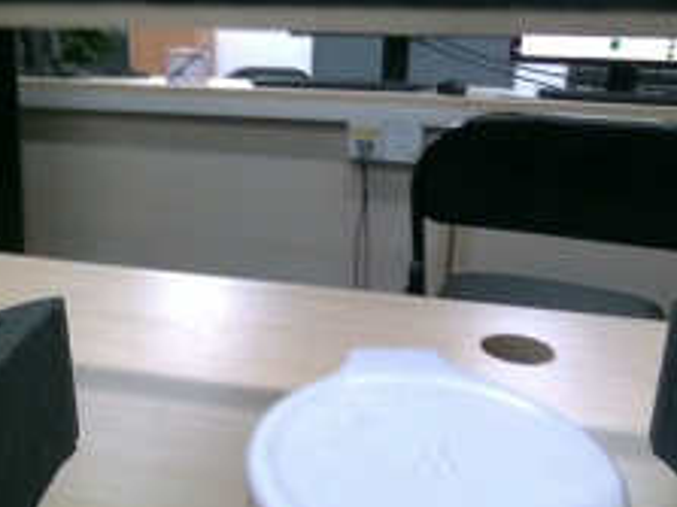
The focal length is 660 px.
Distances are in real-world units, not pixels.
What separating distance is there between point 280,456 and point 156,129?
1621 mm

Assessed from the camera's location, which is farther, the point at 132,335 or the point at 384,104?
the point at 384,104

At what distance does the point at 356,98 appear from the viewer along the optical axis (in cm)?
152.8

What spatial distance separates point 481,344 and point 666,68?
147.8 centimetres

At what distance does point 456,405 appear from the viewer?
0.12m

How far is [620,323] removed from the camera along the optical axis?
0.52 metres

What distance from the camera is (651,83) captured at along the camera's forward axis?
1746 mm

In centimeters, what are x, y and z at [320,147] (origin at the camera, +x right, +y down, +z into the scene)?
(-4.6, -25.0, 157.4)

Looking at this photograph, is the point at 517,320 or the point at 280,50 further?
the point at 280,50

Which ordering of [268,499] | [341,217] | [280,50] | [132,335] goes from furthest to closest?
1. [280,50]
2. [341,217]
3. [132,335]
4. [268,499]

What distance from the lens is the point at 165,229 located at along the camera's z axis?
5.561 ft

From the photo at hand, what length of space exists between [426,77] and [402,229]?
55.0 centimetres

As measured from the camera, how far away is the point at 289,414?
115 mm

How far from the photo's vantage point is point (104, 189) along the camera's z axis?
1.69m

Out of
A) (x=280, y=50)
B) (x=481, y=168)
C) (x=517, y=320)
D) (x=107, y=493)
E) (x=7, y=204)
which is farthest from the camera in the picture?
(x=280, y=50)

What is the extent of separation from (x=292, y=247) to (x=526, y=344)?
1.21 meters

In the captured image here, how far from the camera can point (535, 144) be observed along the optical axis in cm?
84.7

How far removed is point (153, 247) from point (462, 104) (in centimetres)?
85.3

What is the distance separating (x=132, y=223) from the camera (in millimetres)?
1705

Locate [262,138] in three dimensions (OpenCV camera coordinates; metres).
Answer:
(-0.184, -0.276, 1.589)

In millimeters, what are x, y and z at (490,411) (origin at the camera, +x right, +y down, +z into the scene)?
(27, 29, 120)

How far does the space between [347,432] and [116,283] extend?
480 mm

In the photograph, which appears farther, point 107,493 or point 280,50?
point 280,50
